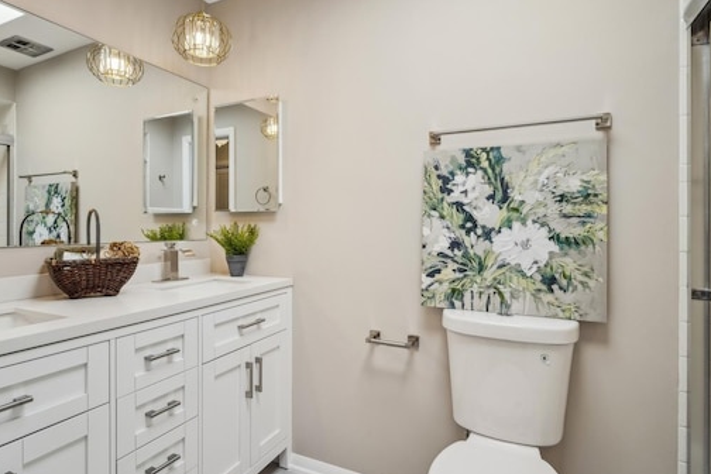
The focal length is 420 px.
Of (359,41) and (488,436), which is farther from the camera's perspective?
(359,41)

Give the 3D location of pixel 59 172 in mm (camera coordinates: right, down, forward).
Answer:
(-1132, -245, 1517)

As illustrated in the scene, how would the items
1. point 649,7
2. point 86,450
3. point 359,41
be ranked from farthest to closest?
point 359,41, point 649,7, point 86,450

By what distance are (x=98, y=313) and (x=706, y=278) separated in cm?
182

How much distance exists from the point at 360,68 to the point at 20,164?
1.40m

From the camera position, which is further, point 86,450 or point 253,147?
point 253,147

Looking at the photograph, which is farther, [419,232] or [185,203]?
[185,203]

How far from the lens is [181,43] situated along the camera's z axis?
186 cm

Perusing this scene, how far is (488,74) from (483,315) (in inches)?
36.9

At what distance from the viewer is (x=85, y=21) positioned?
1.65m

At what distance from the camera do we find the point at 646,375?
1.46 metres

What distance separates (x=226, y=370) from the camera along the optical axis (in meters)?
1.57

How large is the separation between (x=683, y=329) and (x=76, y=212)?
7.22 ft

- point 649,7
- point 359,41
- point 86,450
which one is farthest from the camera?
point 359,41

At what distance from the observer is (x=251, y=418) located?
1.73 meters

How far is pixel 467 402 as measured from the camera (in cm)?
154

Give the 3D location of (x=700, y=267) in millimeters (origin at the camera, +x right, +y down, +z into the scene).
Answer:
(1056, 93, 1348)

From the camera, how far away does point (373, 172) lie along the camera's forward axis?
72.9 inches

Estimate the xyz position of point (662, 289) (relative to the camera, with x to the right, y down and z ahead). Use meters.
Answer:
(1.01, 0.17, 1.45)

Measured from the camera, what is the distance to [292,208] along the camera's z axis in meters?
2.03

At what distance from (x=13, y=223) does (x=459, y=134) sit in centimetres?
170

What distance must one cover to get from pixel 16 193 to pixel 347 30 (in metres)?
1.51

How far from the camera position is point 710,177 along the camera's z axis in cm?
133
